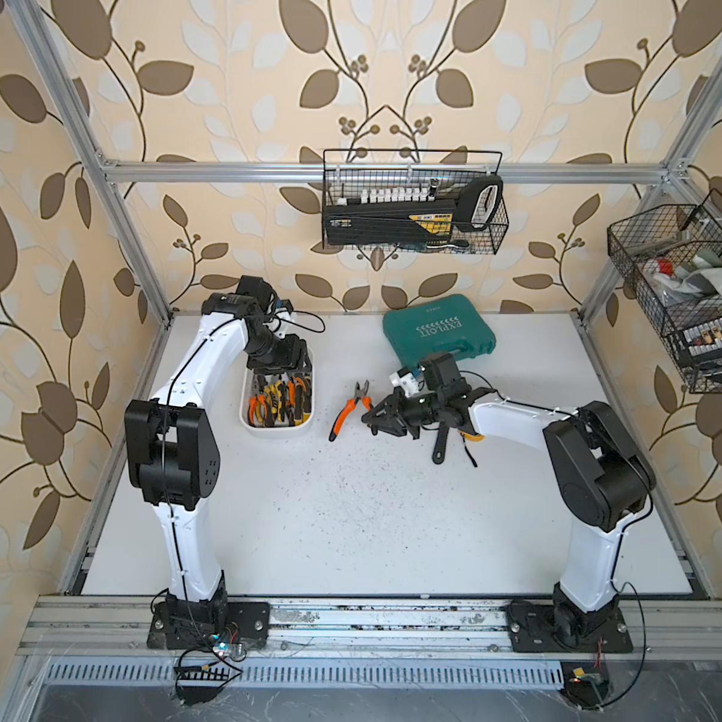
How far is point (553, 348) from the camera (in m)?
1.152
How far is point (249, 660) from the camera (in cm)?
72.4
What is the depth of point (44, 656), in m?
0.730
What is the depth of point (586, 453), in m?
0.523
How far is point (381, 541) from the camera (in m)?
0.849
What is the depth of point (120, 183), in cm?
96.7
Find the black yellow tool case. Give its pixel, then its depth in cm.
(348, 224), 84.6 cm
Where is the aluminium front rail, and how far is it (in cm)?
(54, 627), 76.6 cm
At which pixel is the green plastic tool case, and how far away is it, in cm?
(448, 328), 113.3 cm
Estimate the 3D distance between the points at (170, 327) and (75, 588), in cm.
66.0
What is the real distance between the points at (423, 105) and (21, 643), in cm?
119.5
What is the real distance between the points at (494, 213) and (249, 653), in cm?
92.3
